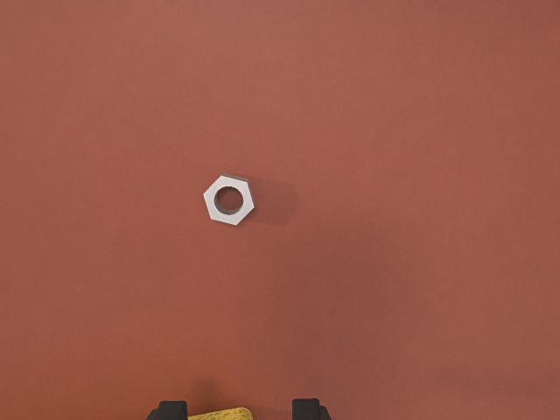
The horizontal offset in the image from the tool tip to the nut at (221,211) is 7 mm to the left.
The depth of the nut at (221,211) is 134 mm.
The forward distance from the fingertips along the gripper's axis to the point at (409,278) is 38 mm.
The sideways correction needed to align the end effector with the point at (213,21) is 9 mm to the left.
To line the gripper up with the point at (45,260), it should move 62 mm to the left and 25 mm up.
Depth-wise, along the approach, the point at (45,260) lies in front of the fingers by 37 mm.
